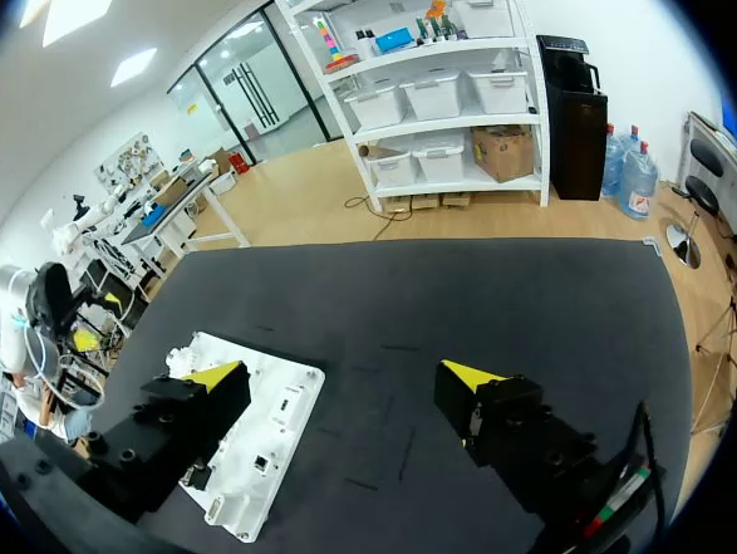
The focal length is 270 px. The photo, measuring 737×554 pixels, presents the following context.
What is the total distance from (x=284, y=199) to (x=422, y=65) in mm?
1733

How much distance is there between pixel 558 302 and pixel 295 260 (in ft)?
1.403

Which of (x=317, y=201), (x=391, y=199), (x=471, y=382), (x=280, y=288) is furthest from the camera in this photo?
(x=317, y=201)

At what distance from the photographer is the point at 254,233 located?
2164 mm

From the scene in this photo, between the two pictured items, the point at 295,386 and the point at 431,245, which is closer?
the point at 295,386

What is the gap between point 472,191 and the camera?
1.526 metres

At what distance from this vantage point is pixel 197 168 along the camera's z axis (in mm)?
2959

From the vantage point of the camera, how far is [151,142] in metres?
2.644

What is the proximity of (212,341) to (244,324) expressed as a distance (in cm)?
7.2

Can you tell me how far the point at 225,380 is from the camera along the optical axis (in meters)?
0.082

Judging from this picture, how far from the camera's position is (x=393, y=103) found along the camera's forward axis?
1.174m

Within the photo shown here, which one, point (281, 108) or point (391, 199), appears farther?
point (281, 108)

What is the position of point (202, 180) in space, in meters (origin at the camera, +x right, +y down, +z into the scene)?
(-1.168, -0.691, 1.532)

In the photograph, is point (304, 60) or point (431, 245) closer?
point (431, 245)

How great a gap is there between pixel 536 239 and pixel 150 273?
11.552 feet

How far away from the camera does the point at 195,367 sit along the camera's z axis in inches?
14.32

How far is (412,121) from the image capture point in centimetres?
123.7

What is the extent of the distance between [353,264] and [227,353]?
0.251 meters

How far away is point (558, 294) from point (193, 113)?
4.665 metres

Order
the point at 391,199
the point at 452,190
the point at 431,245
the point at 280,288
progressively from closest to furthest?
the point at 431,245, the point at 280,288, the point at 452,190, the point at 391,199

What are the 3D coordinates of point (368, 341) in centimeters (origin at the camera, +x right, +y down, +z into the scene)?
(0.0, 7.8, 31.7)

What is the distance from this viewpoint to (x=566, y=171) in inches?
43.20

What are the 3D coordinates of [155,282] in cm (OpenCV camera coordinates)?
(-242.8, 6.4, 232.0)
